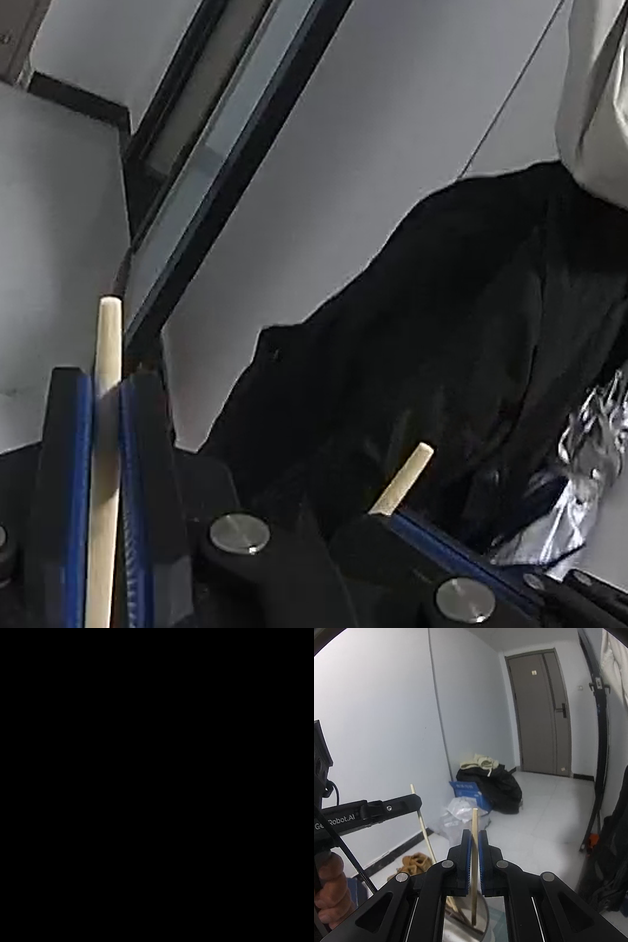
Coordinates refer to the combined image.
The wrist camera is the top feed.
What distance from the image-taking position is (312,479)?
19.04 inches

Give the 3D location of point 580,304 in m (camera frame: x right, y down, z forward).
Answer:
(0.168, -0.001, 0.433)

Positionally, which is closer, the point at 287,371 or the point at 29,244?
the point at 287,371

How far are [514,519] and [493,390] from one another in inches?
3.96

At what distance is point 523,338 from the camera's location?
16.59 inches

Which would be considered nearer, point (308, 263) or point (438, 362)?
point (438, 362)

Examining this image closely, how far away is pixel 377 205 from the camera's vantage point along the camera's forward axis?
0.856 metres

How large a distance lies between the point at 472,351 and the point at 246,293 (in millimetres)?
672

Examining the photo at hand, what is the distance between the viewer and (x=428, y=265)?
544mm

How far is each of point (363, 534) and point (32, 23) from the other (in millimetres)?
2283

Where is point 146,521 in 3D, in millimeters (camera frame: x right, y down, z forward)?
(-19, 25, 84)

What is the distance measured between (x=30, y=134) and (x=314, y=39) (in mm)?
1366

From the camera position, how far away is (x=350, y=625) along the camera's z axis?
0.072m

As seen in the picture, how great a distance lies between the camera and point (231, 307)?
3.610 feet

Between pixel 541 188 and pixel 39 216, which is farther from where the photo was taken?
pixel 39 216

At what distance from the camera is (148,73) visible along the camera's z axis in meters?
2.234

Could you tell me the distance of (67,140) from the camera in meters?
2.003

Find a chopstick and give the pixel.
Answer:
[100,547]
